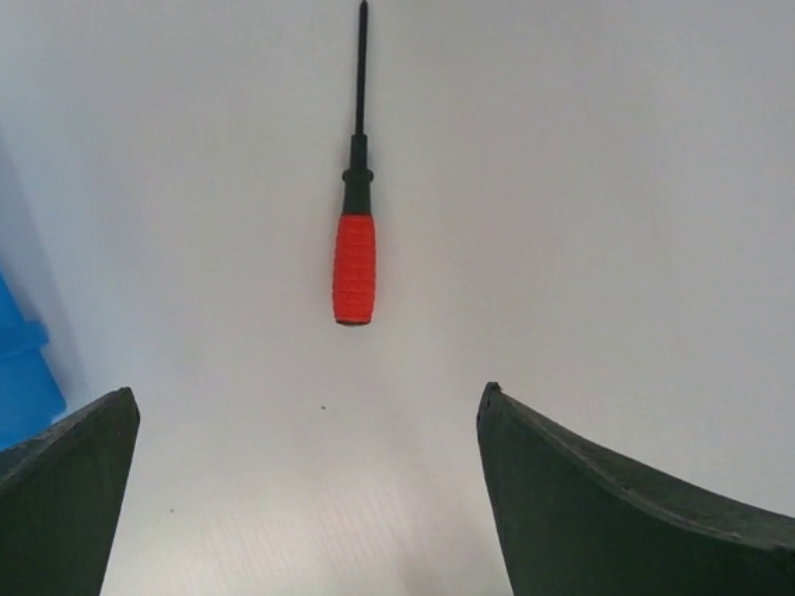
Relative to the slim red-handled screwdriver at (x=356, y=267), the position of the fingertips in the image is lower.
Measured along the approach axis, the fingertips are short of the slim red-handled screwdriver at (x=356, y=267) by 14 centimetres.
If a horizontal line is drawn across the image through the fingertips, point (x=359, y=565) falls below it.
